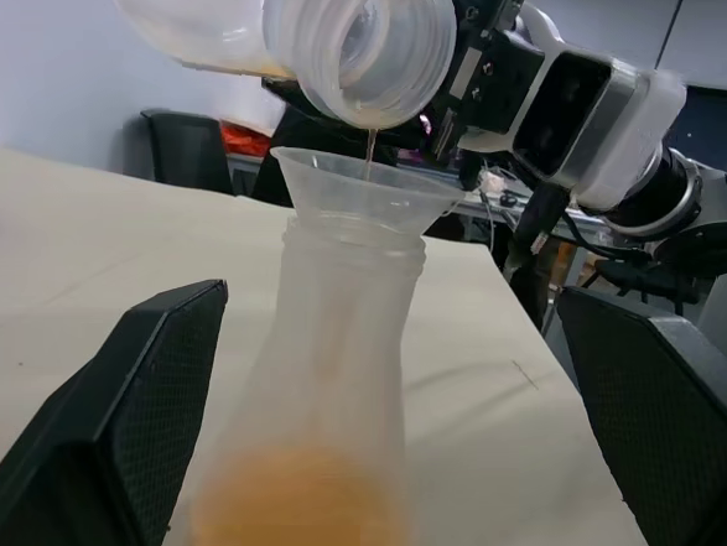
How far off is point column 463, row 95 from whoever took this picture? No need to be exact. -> about 175mm
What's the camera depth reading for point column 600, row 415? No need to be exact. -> about 84mm
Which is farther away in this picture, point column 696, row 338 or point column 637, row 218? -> point column 637, row 218
